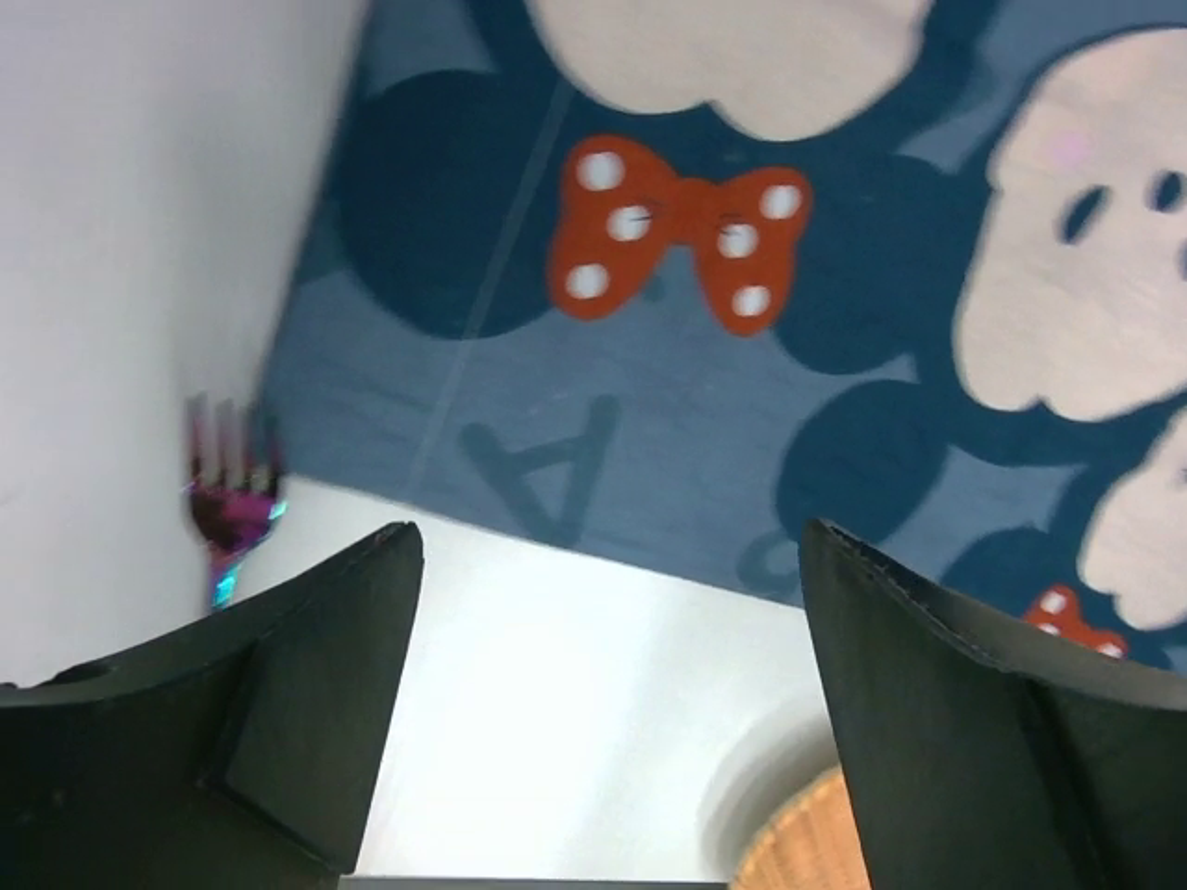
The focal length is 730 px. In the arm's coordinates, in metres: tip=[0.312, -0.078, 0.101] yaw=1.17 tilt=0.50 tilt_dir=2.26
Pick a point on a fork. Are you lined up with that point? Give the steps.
Fork: at (236, 505)
Where the gripper would land: (543, 397)
Offset right in the picture ≈ -0.095 m
Offset up in the picture ≈ -0.025 m
Picture right, in the arm's axes = (cos(yaw), sin(yaw)) = (cos(1.17), sin(1.17)) = (0.390, 0.921)
Picture up, in the arm's axes = (-sin(yaw), cos(yaw)) = (-0.921, 0.390)
Move = offset right × picture right + offset up × picture up = -0.095 × (0.390, 0.921) + (-0.025) × (-0.921, 0.390) = (-0.014, -0.097) m
New position = tip + move = (0.312, -0.078) + (-0.014, -0.097) = (0.298, -0.175) m
Length of the move = √((-0.014)² + (-0.097)²) = 0.098 m
Lined up (within 0.02 m)? 0.098 ≥ 0.02, so no
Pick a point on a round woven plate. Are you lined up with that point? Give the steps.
Round woven plate: at (809, 848)
Where the gripper would land: (543, 397)
Offset right in the picture ≈ 0.120 m
Offset up in the picture ≈ -0.250 m
Picture right, in the arm's axes = (cos(yaw), sin(yaw)) = (cos(1.17), sin(1.17)) = (0.390, 0.921)
Picture up, in the arm's axes = (-sin(yaw), cos(yaw)) = (-0.921, 0.390)
Move = offset right × picture right + offset up × picture up = 0.120 × (0.390, 0.921) + (-0.250) × (-0.921, 0.390) = (0.277, 0.013) m
New position = tip + move = (0.312, -0.078) + (0.277, 0.013) = (0.589, -0.065) m
Length of the move = √(0.277² + 0.013²) = 0.277 m
Lined up (within 0.02 m)? 0.277 ≥ 0.02, so no
